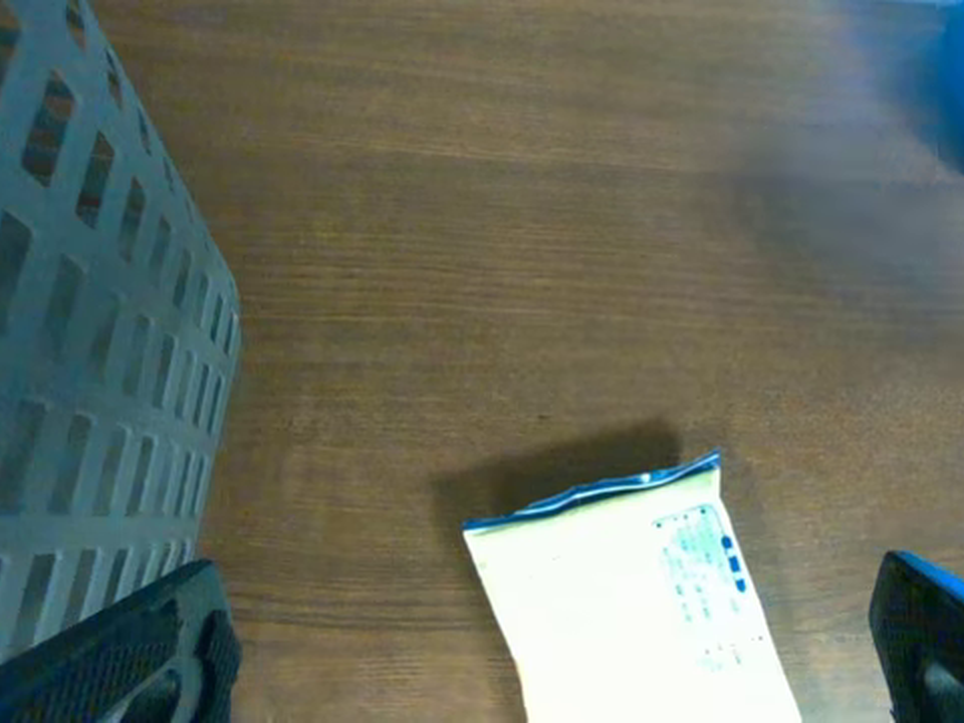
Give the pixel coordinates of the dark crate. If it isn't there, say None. (x=49, y=344)
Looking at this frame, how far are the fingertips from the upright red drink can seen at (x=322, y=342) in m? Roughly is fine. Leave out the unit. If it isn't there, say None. None
